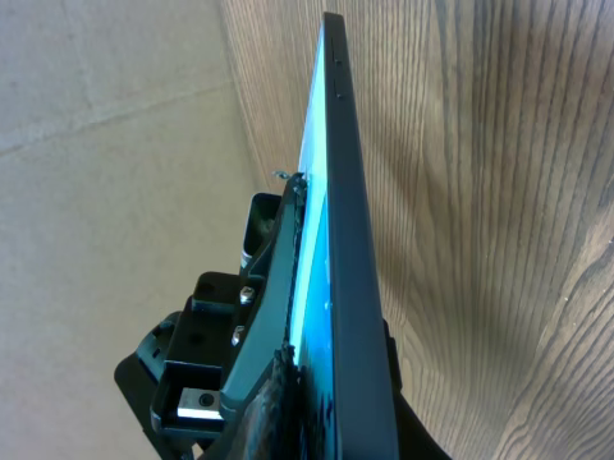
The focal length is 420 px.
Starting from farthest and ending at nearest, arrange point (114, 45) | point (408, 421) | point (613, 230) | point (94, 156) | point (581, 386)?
1. point (94, 156)
2. point (114, 45)
3. point (581, 386)
4. point (613, 230)
5. point (408, 421)

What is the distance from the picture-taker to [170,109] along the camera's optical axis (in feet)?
1.43

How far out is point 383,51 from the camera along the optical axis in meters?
0.28

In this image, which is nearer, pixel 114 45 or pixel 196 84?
pixel 114 45

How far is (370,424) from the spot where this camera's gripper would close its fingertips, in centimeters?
3.7

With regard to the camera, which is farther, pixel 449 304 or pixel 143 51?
pixel 143 51

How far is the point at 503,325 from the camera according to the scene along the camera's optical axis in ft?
1.03

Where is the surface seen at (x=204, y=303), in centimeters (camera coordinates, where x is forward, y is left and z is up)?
(19.2, 4.6, -3.3)

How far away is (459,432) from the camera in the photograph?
0.44 m

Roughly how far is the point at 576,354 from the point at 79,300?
0.48m

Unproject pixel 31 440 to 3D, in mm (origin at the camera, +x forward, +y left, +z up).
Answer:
(513, 323, -248)

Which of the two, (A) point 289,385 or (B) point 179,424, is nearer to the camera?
(A) point 289,385

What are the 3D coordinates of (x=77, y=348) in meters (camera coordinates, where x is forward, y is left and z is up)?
(0.496, 0.262, -0.136)

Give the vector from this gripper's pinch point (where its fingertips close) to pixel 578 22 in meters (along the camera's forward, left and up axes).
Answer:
(0.087, -0.119, 0.131)

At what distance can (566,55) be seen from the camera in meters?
0.19

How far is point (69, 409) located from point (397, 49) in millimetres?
549

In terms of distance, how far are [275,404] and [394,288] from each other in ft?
1.15

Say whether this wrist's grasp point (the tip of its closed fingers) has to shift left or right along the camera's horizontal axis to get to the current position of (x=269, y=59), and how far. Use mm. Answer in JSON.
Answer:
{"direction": "left", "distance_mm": 42}

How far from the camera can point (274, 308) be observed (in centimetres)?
14.3

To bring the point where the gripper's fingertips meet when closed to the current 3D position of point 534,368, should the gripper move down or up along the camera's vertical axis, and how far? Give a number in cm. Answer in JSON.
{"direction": "down", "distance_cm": 7.4}

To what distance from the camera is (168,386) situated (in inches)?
6.90

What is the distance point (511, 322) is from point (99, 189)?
398mm

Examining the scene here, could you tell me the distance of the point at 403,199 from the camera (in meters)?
0.34

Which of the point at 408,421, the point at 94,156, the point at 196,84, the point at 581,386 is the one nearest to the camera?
the point at 408,421

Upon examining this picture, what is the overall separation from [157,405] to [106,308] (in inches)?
14.53

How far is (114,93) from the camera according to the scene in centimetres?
39.7

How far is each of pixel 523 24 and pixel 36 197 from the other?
41.4 centimetres
